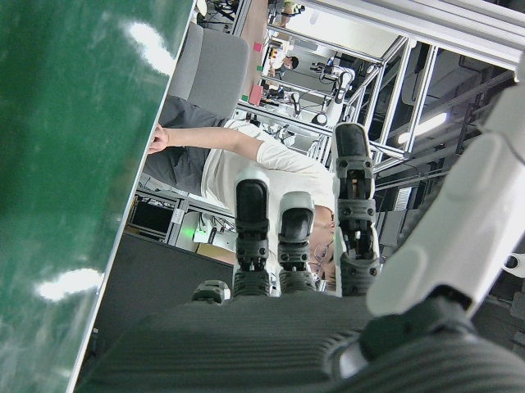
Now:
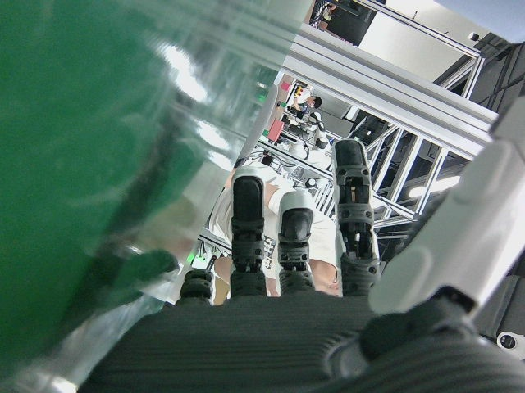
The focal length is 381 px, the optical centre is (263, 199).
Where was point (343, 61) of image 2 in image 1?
out of view
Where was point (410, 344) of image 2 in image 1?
on the gripper
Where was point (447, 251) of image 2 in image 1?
moved
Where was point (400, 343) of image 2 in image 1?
on the gripper
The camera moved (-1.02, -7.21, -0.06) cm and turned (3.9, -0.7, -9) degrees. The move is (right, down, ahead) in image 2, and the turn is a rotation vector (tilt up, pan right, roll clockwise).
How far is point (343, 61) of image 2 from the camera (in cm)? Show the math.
Match in image 1: out of view, so can't triangulate
Depth by eye ≈ 48.1 cm
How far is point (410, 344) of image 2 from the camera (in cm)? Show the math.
Match in image 1: it moves with the camera, so can't triangulate
Depth by eye ≈ 7.1 cm
